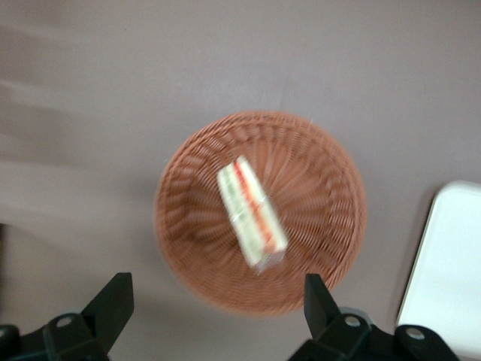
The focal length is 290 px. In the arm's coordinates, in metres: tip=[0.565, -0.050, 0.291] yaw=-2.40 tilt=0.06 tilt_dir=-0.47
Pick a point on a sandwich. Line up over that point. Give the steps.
Sandwich: at (252, 221)
Going straight down, the gripper lands at: (235, 206)
Error right in the picture ≈ 0.020 m
Error up in the picture ≈ -0.013 m
Picture right, in the arm's axes = (cos(yaw), sin(yaw)) = (cos(-2.40), sin(-2.40)) = (-0.737, -0.675)
Picture up, in the arm's axes = (-sin(yaw), cos(yaw)) = (0.675, -0.737)
Move = error right × picture right + error up × picture up = 0.020 × (-0.737, -0.675) + (-0.013) × (0.675, -0.737) = (-0.024, -0.004) m
Goal = tip + move = (0.565, -0.050) + (-0.024, -0.004) = (0.541, -0.054) m
Length of the move = √((-0.024)² + (-0.004)²) = 0.024 m
Lined up already (within 0.02 m)? 0.024 ≥ 0.02, so no
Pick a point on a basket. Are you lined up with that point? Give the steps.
Basket: at (189, 204)
Going straight down, the gripper lands at: (235, 206)
Error right in the picture ≈ -0.073 m
Error up in the picture ≈ -0.007 m
Picture right, in the arm's axes = (cos(yaw), sin(yaw)) = (cos(-2.40), sin(-2.40)) = (-0.737, -0.675)
Picture up, in the arm's axes = (-sin(yaw), cos(yaw)) = (0.675, -0.737)
Move = error right × picture right + error up × picture up = -0.073 × (-0.737, -0.675) + (-0.007) × (0.675, -0.737) = (0.049, 0.054) m
Goal = tip + move = (0.565, -0.050) + (0.049, 0.054) = (0.614, 0.004) m
Length of the move = √(0.049² + 0.054²) = 0.073 m
Lined up (within 0.02 m)? 0.073 ≥ 0.02, so no
